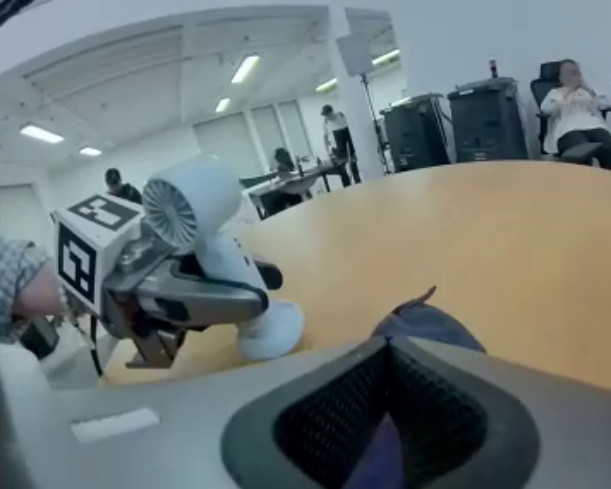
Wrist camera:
[INFO] sensor-to-pixel column 508, row 253 distance: 25.3 centimetres
[INFO] sensor-to-pixel column 191, row 31 distance: 242.7 centimetres
[INFO] sensor-to-pixel column 519, row 124 distance: 148.8 centimetres
[INFO] sensor-to-pixel column 550, row 134 distance: 129.0 centimetres
[INFO] sensor-to-pixel column 196, row 242 distance: 18.9 centimetres
[INFO] sensor-to-pixel column 323, row 222 distance: 59.8 centimetres
[INFO] depth of pixel column 565, row 107: 109.8 centimetres
